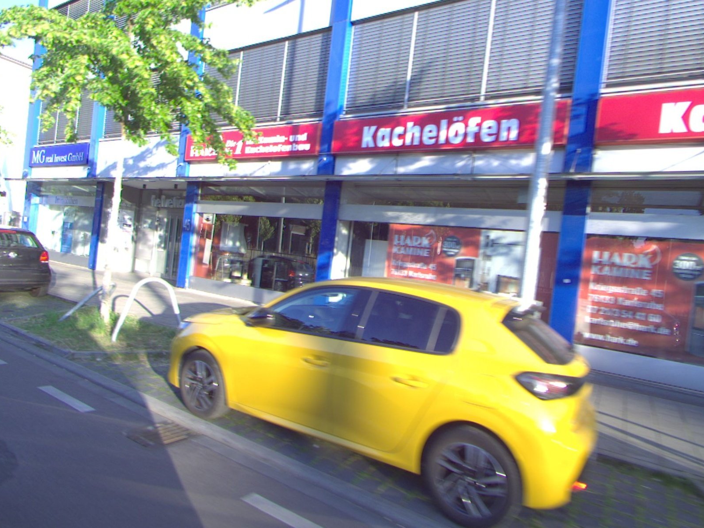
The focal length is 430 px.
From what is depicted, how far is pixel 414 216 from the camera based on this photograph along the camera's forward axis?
8947mm

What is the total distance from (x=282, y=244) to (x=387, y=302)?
19759 millimetres

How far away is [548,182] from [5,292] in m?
11.2

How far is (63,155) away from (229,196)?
752 cm

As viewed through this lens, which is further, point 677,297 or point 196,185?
point 196,185

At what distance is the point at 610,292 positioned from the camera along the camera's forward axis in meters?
7.01

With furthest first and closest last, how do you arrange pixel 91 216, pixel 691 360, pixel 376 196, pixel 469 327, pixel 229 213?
pixel 91 216
pixel 229 213
pixel 376 196
pixel 691 360
pixel 469 327

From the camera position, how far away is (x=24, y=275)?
8950 millimetres

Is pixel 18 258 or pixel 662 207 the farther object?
pixel 18 258

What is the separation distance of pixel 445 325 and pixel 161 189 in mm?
15212

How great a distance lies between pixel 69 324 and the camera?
6.46 m

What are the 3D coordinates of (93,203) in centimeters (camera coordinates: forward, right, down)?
(1616, -944, -213)

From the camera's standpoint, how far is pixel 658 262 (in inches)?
263

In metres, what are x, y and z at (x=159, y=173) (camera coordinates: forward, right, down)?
(13.29, -5.78, -2.62)

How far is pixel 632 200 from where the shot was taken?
26.2 feet

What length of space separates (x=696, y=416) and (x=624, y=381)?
1.50 m

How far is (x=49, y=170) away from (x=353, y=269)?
14029 millimetres

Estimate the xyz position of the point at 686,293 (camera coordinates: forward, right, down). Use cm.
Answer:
(646, 509, 43)

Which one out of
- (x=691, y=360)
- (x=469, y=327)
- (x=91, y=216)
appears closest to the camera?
(x=469, y=327)

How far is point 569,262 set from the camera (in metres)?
7.22

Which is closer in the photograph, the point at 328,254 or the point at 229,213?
the point at 328,254

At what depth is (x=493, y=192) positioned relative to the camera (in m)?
8.72

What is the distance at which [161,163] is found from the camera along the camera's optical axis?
1329 centimetres
